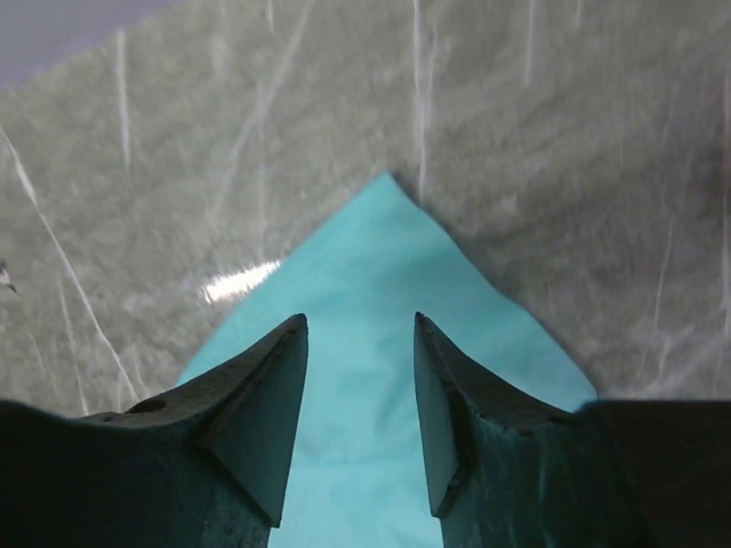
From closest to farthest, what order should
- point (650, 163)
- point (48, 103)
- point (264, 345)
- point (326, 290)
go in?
point (264, 345)
point (650, 163)
point (326, 290)
point (48, 103)

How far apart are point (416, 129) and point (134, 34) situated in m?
0.145

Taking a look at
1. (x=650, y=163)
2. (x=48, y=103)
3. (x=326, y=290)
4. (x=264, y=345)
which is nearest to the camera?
(x=264, y=345)

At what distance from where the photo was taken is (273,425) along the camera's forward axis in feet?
0.344

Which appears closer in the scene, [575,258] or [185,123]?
[575,258]

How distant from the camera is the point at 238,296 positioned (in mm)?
221

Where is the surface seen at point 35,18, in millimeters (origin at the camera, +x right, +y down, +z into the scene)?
(-165, -123, 217)

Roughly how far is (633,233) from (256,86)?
0.172m

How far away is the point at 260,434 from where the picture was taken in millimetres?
94

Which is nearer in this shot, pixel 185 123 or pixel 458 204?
pixel 458 204

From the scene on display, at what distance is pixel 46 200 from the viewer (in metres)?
0.240

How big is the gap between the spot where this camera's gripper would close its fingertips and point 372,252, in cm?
5.7

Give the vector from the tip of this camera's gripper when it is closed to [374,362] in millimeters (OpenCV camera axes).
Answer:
(5, 24, 60)

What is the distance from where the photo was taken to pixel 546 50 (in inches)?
6.78

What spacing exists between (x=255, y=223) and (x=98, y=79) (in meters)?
0.108

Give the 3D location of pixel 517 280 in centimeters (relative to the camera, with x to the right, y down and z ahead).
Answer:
(6.0, 0.4, 18.8)

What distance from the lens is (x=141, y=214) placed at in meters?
0.227

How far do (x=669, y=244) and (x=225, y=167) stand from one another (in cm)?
19.3

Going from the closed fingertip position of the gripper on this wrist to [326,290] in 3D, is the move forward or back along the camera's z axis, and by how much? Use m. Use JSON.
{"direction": "forward", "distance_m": 0.060}

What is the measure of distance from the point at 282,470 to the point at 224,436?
0.049 metres

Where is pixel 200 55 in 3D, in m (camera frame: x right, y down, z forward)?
(-0.080, -0.100, 0.206)

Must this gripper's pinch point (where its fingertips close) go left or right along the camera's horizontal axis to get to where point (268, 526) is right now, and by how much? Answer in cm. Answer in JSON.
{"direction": "left", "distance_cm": 1.9}

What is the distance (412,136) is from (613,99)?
78 millimetres

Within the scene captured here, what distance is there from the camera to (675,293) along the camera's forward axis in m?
0.175

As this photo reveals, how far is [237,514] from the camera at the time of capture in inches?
3.13

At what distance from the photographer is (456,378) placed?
0.092 m

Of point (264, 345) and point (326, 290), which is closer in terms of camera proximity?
point (264, 345)
